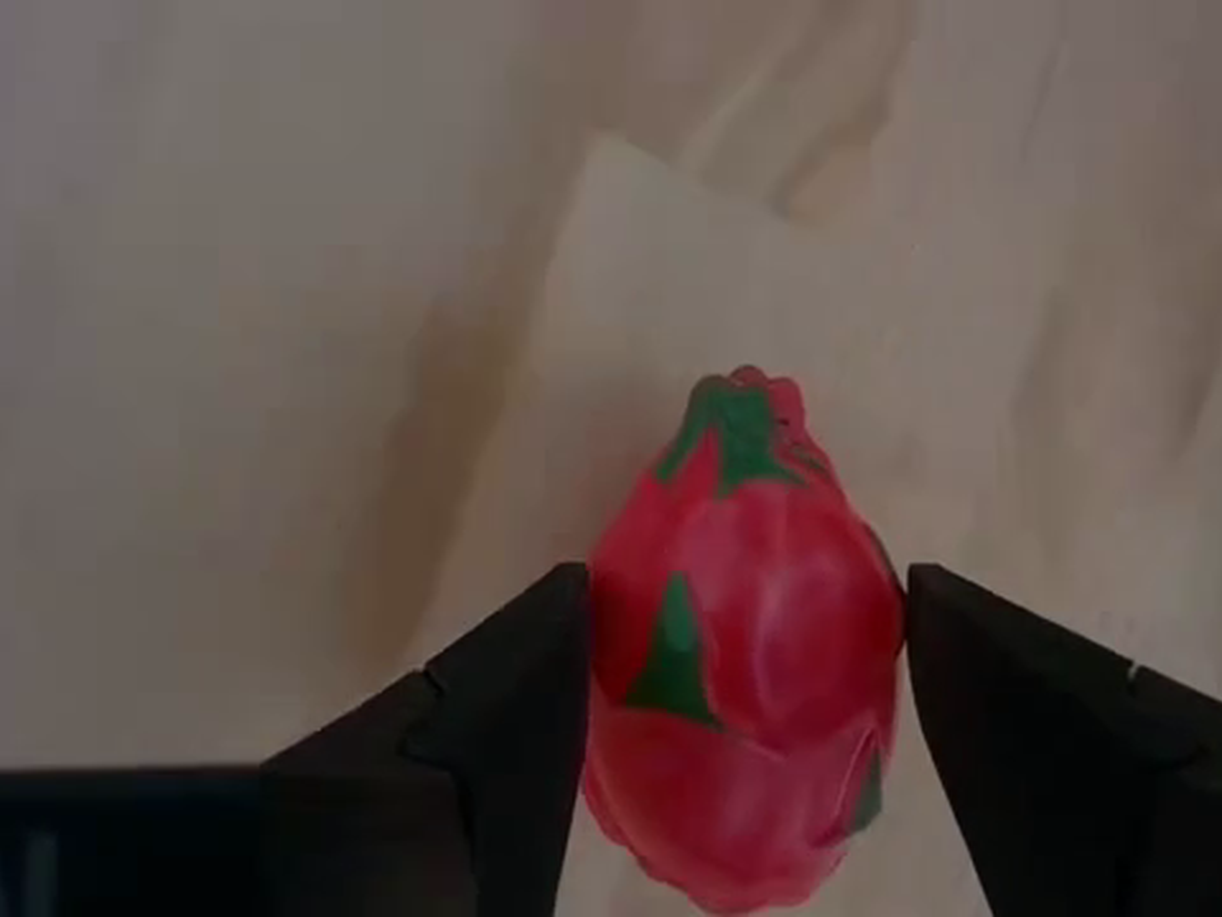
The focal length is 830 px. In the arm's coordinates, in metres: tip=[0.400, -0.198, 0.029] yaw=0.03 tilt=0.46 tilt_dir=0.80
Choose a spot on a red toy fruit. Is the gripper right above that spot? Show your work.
Red toy fruit: at (742, 648)
Where the gripper would land: (748, 609)
Gap right in the image ≈ -0.008 m
Gap up in the image ≈ -0.001 m
Image right, in the arm's axes = (cos(yaw), sin(yaw)) = (cos(0.03), sin(0.03)) = (1.000, 0.030)
Image up, in the arm's axes = (-sin(yaw), cos(yaw)) = (-0.030, 1.000)
Move = gap right · image right + gap up · image up = -0.008 · (1.000, 0.030) + (-0.001) · (-0.030, 1.000) = (-0.008, -0.001) m
Goal = tip + move = (0.400, -0.198) + (-0.008, -0.001) = (0.392, -0.199) m
Length of the move = √((-0.008)² + (-0.001)²) = 0.008 m
Lined up (within 0.02 m)? 0.008 < 0.02, so yes
